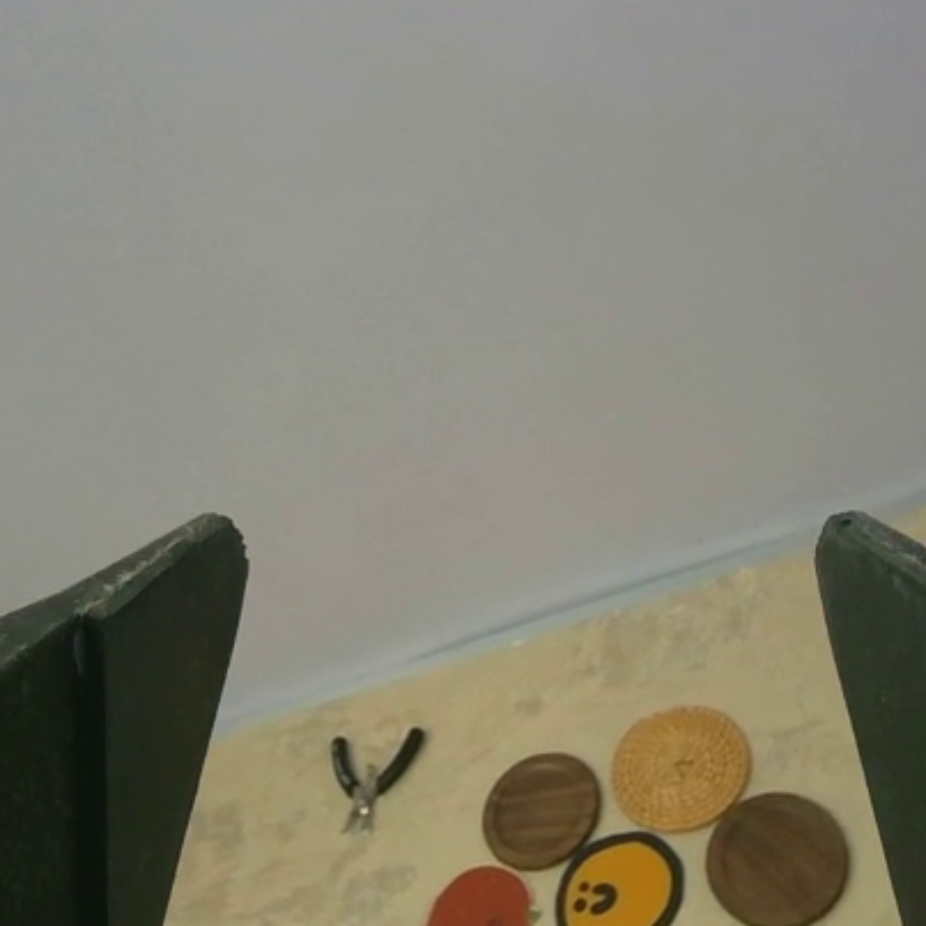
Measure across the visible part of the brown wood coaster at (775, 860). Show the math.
Real span: about 8.8 cm
Edges: (708, 861), (849, 861)
Span in pixels = 849 - 708 = 141 px
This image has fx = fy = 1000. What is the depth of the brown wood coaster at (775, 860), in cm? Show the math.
Depth = focal length * real span / span in pixels = 1000 * 8.8 / 141 = 62.4 cm
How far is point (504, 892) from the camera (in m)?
0.688
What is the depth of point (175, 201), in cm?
65.1
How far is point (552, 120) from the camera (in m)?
0.639
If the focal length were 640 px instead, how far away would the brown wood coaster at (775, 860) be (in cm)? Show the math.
Depth = focal length * real span / span in pixels = 640 * 8.8 / 141 = 39.9 cm
